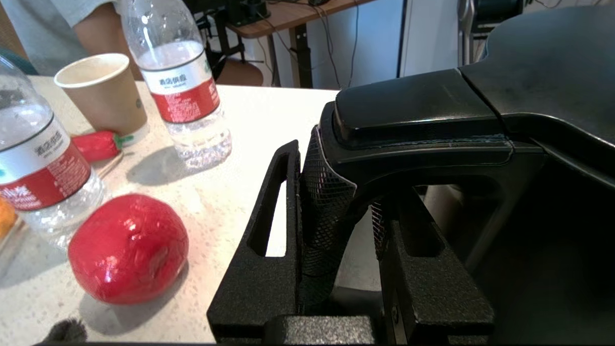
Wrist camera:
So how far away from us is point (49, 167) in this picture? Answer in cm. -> Approx. 24.4 centimetres
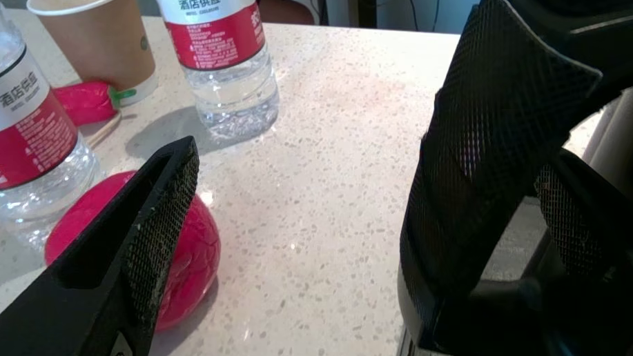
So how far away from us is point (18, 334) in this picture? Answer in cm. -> Approx. 6.6 centimetres
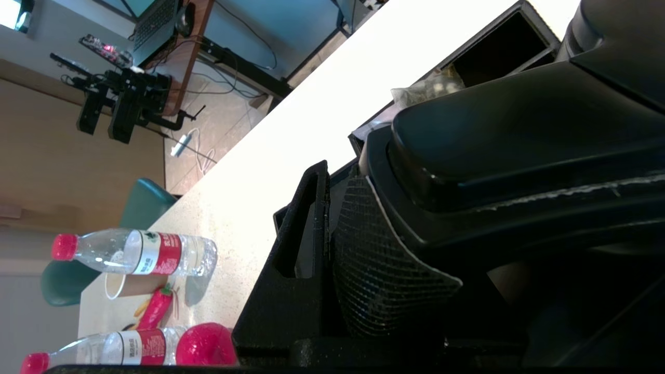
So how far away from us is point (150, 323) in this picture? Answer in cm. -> Approx. 58.6 centimetres
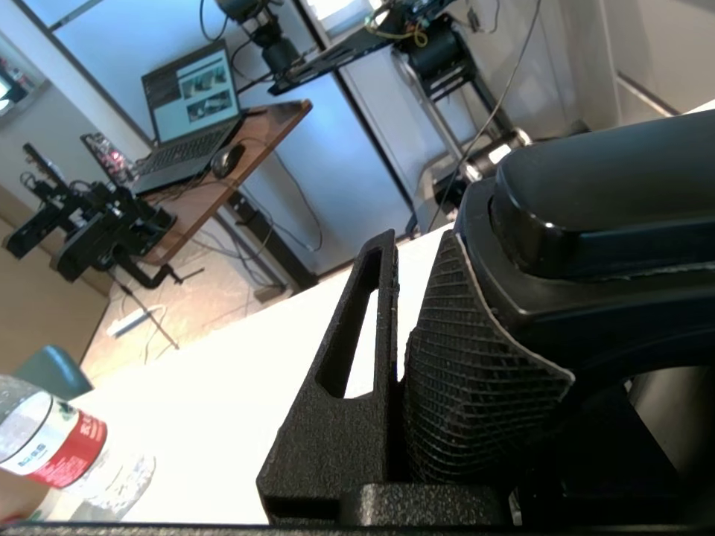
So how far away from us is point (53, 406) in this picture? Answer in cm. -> Approx. 42.9 centimetres
